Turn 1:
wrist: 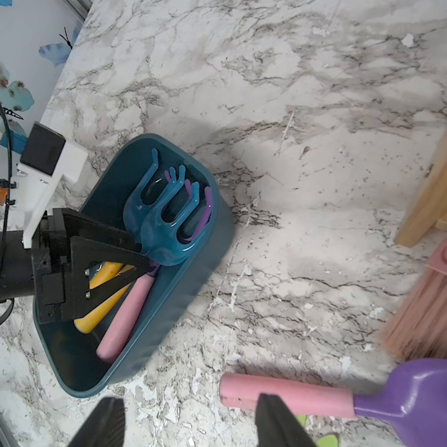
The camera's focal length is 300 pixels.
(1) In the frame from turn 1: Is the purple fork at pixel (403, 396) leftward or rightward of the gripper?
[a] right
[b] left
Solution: a
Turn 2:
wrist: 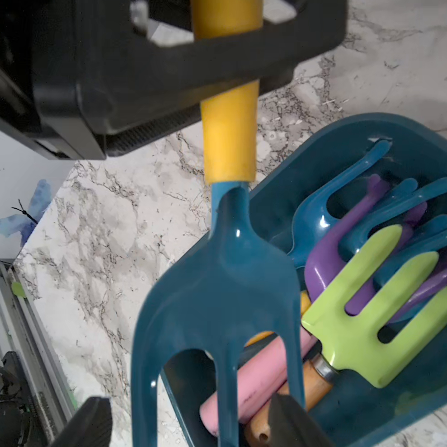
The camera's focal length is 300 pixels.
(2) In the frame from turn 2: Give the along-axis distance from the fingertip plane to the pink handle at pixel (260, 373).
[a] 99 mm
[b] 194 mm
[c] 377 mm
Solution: a
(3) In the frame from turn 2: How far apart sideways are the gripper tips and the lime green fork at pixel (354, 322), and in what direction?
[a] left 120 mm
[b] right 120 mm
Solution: b
